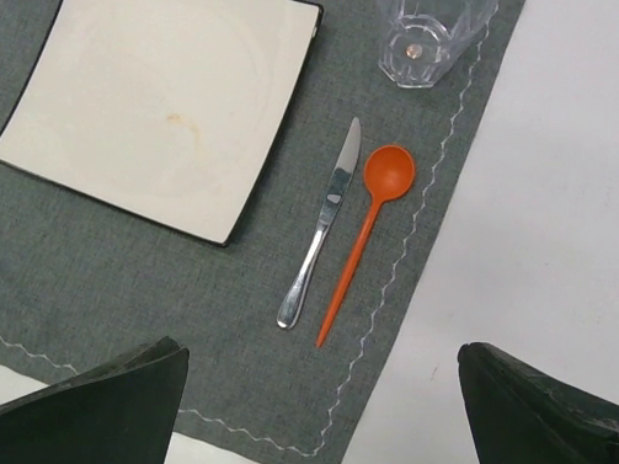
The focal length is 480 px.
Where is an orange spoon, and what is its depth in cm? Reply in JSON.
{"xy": [390, 172], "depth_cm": 39.5}
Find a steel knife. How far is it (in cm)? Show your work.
Position in the image: (324, 228)
Edges: (283, 328), (360, 126)
Apparent size = √((360 - 283)² + (328 - 126)²) = 216 px
Actual size ≈ 18.1 cm
Depth = focal length × actual size / apparent size = 480 × 18.1 / 216 = 40.2 cm
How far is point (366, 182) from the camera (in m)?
0.400
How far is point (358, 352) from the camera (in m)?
0.398
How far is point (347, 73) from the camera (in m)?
0.409
